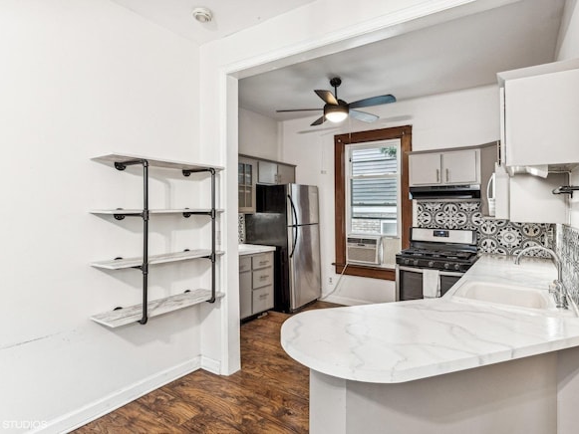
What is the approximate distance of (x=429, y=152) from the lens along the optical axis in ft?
13.3

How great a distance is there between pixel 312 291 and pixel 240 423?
9.24 ft

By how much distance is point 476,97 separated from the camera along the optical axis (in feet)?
13.2

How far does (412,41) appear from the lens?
290 cm

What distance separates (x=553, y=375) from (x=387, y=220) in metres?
3.38

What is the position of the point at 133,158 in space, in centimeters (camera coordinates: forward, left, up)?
(223, 101, 38)

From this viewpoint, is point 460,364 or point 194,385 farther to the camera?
point 194,385

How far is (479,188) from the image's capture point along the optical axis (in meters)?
3.77

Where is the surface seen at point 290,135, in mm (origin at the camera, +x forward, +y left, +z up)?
(5407, -13, 1264)

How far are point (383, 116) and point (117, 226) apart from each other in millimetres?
3579

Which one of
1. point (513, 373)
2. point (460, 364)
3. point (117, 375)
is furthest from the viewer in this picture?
point (117, 375)

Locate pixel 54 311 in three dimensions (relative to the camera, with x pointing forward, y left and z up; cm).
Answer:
(207, 141, -56)

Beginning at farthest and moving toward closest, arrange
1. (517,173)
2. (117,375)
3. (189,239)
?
(189,239)
(117,375)
(517,173)

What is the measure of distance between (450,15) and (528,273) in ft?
6.61

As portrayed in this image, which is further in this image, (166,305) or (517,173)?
(166,305)

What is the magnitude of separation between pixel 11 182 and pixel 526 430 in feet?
8.91

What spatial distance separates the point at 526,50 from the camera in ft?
10.1

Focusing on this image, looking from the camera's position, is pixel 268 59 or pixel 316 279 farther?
pixel 316 279

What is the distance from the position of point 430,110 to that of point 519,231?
1733 millimetres

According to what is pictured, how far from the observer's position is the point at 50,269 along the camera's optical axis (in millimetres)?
2046

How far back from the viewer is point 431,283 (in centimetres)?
371

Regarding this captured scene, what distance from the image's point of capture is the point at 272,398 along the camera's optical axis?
2497mm

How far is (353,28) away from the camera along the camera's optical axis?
87.1 inches
